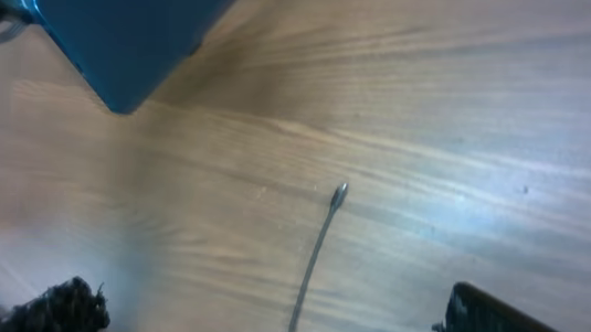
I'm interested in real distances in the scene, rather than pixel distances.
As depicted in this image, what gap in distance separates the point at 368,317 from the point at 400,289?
4.2 centimetres

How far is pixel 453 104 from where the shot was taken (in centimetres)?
34.6

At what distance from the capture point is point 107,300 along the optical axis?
511 mm

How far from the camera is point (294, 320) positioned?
379mm

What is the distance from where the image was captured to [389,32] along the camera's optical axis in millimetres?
386

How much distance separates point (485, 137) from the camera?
32.9 cm

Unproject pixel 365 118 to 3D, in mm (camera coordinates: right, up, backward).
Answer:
(73, 50, -382)

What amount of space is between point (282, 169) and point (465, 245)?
20.1cm

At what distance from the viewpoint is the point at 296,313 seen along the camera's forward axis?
1.244 ft

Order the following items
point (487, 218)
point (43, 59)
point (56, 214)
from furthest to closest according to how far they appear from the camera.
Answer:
point (43, 59) > point (56, 214) > point (487, 218)

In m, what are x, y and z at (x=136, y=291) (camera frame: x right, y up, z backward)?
(-0.223, -0.176, -0.487)

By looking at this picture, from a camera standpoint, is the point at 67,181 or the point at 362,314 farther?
the point at 67,181

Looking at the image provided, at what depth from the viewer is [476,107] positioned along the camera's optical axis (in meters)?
0.336

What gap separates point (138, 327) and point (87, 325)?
0.459 m

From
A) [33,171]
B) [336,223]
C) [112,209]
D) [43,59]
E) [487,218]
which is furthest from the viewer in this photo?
[43,59]

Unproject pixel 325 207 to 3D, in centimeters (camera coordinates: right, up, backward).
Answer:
(3.1, -4.5, -38.5)

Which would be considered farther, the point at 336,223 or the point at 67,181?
the point at 67,181

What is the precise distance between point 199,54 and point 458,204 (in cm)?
38.9

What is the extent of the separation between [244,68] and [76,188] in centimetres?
36.9

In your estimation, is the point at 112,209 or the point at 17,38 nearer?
the point at 112,209

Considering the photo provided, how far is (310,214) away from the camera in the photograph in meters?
0.391

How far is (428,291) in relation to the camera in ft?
1.076

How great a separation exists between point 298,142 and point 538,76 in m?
0.231
